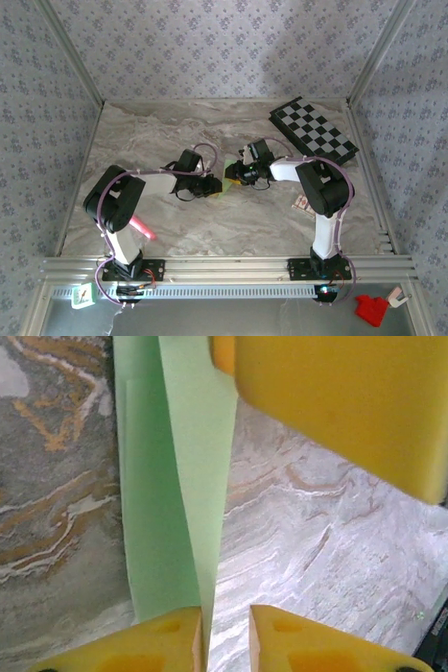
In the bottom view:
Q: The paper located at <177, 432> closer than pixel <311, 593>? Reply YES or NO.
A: YES
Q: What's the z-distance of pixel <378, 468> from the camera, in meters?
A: Somewhere near 0.062 meters.
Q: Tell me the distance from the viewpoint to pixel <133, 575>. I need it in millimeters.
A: It's about 102 millimeters away.
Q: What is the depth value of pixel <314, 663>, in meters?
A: Around 0.073 meters.
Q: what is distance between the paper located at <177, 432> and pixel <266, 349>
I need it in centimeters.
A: About 3.9 centimeters, straight-line.
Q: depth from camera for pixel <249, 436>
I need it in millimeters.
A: Maybe 124 millimeters.
